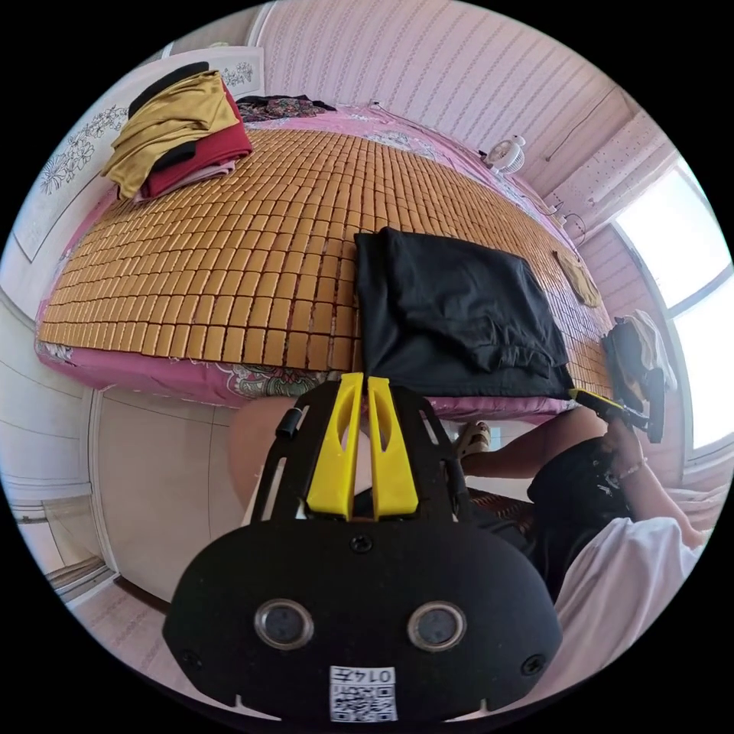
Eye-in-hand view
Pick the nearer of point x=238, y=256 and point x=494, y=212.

Point x=238, y=256.

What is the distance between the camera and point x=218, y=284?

About 258 mm.

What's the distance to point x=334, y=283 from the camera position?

About 305 mm.

